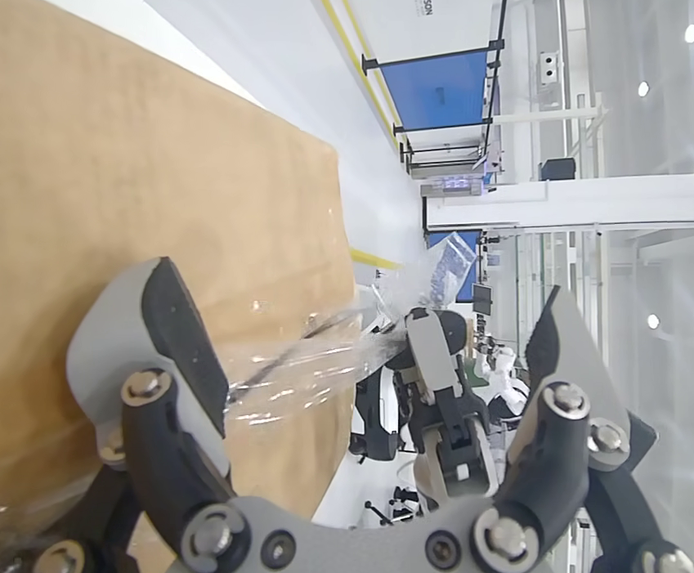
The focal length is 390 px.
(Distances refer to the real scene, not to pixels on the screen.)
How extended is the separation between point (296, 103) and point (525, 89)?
5.44 metres

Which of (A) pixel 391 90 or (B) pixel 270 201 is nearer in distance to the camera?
(B) pixel 270 201

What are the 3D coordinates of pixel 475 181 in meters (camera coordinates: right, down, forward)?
(1.957, -1.608, 5.833)

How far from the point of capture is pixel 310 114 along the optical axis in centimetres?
217.1

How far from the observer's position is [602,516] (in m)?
0.07

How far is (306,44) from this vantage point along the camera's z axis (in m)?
2.10

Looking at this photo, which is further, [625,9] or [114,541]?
[625,9]

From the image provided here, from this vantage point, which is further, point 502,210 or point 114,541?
point 502,210

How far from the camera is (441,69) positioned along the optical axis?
3.18 m

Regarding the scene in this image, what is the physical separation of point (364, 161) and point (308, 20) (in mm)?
1281

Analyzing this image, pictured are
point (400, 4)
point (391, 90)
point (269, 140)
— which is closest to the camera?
point (269, 140)

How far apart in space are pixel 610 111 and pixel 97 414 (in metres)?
7.99

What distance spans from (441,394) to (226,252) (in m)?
0.15

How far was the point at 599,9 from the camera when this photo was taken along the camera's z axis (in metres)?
5.88

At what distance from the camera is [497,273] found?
7.03 metres

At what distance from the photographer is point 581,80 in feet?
20.10

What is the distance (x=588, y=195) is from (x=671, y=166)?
119.7 centimetres

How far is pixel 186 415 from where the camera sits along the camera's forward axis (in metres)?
0.08

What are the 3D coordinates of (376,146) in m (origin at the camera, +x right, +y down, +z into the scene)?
(0.282, -1.322, 3.640)

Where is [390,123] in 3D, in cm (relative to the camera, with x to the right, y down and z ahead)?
(47.1, -176.3, 415.3)

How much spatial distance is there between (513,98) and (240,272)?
278.41 inches

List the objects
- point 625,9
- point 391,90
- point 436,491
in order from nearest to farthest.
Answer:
point 436,491, point 391,90, point 625,9

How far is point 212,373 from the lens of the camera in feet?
0.34
